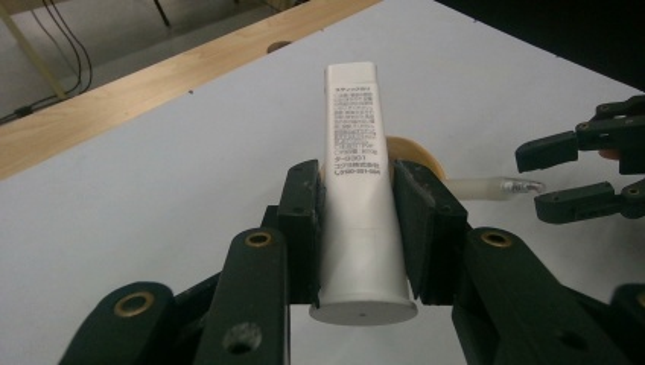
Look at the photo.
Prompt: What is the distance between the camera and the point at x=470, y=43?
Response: 0.446 m.

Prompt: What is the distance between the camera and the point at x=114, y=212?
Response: 0.265 m.

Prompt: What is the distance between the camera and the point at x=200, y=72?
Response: 0.411 m.

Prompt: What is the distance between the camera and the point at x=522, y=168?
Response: 0.257 m.

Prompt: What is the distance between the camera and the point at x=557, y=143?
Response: 0.237 m.

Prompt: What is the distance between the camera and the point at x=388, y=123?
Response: 0.343 m.

